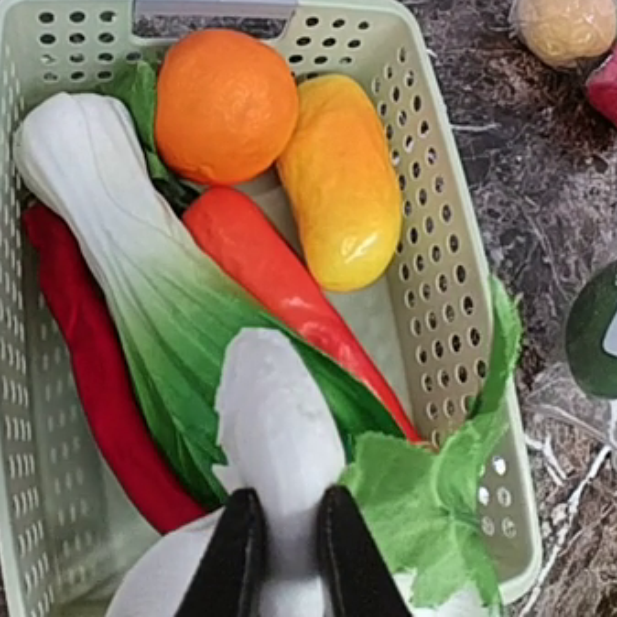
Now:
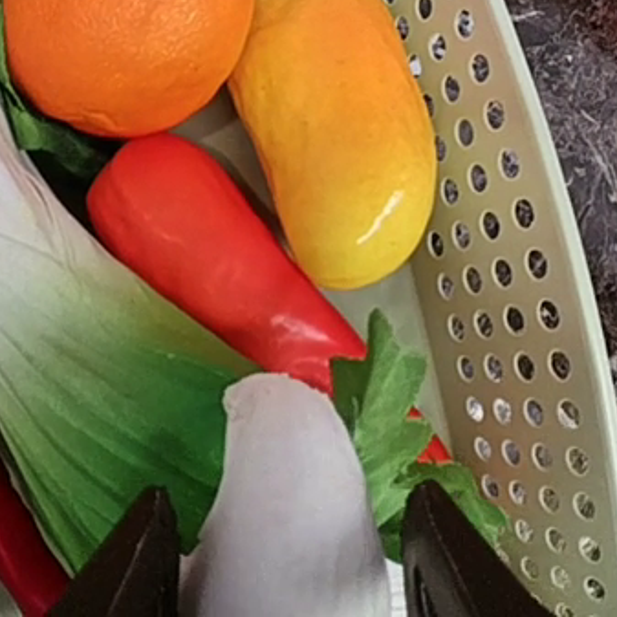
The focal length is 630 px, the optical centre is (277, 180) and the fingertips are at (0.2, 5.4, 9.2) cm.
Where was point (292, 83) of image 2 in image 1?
[312, 165]
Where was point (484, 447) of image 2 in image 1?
[432, 409]
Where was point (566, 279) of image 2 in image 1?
[476, 279]
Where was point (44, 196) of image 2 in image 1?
[167, 208]
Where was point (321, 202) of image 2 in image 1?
[325, 236]
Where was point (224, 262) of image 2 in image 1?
[263, 263]
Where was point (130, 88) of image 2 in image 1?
[228, 153]
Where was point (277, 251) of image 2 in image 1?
[297, 263]
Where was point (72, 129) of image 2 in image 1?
[178, 176]
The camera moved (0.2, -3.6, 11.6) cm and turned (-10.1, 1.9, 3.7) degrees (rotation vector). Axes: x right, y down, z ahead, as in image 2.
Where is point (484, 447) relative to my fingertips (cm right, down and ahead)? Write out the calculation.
Match in image 1: (432, 409)
Lens distortion: significant, but it mostly cancels in the depth
With the camera's turn undone = (432, 409) rotated by (10.1, -1.9, -3.7) degrees = (414, 279)
Parallax in y = 279 - 447 = -168 px
Pixels from centre = 279 - 180 = 99 px
Depth = (focal length * move down - pixels from centre * move ahead) / parallax = (630 * (-3.6) - 99 * 11.6) / (-168) = (-2268 - 1148.4) / (-168) = -3416.4 / (-168) = 20.3 cm
Right of the camera ~ 7.5 cm
Down from the camera ~ 9.6 cm
From the fingertips = (right, down, depth) - fingertips = (7.5, 9.6, 20.3) - (0.2, 5.4, 9.2) = (7.3, 4.2, 11.1) cm
Would the fingertips close on that exact spot? no
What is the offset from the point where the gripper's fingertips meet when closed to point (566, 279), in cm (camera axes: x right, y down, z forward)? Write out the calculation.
Match in image 1: (476, 279)
Lens distortion: significant, but it mostly cancels in the depth
With the camera's turn undone = (476, 279) rotated by (10.1, -1.9, -3.7) degrees = (454, 155)
Parallax in y = 155 - 279 = -124 px
Pixels from centre = 155 - 180 = -25 px
Depth = (focal length * move down - pixels from centre * move ahead) / parallax = (630 * (-3.6) - (-25) * 11.6) / (-124) = (-2268 - (-290)) / (-124) = -1978 / (-124) = 16.0 cm
Right of the camera ~ 8.0 cm
Down from the camera ~ 2.7 cm
From the fingertips = (right, down, depth) - fingertips = (8.0, 2.7, 16.0) - (0.2, 5.4, 9.2) = (7.8, -2.7, 6.8) cm
Would the fingertips close on that exact spot? no
